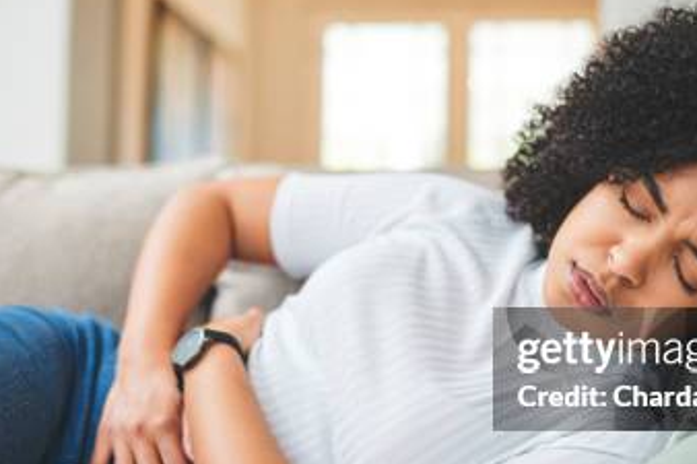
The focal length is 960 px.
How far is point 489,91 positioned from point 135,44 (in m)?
3.29

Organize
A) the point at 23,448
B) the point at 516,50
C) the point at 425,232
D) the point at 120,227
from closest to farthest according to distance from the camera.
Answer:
the point at 23,448, the point at 425,232, the point at 120,227, the point at 516,50

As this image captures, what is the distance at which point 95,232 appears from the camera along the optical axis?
4.79ft

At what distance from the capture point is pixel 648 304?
101cm

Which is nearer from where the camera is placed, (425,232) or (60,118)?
(425,232)

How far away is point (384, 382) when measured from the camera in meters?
0.98

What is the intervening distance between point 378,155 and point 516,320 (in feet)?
21.6

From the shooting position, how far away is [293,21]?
7671 mm

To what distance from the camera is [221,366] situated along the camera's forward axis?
3.43 feet

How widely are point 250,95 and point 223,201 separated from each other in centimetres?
651

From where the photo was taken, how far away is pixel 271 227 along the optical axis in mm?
1312

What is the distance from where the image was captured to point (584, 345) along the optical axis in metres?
1.05

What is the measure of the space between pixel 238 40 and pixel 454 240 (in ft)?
21.2

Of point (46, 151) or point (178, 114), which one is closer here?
point (46, 151)

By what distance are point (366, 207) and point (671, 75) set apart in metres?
0.42

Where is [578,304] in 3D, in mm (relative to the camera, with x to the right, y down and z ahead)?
(250, 78, 1033)

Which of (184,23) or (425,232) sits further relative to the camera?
(184,23)

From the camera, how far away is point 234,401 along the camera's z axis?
99cm

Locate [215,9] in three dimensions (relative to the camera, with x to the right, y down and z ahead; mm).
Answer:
(-932, -1564, 6749)

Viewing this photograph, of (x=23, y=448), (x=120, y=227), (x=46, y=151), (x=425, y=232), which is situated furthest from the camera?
(x=46, y=151)

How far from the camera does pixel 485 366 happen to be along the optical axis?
3.34ft

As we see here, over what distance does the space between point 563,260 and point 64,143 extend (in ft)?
9.16

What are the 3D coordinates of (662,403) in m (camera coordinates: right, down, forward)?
(0.32, 0.18, 0.97)
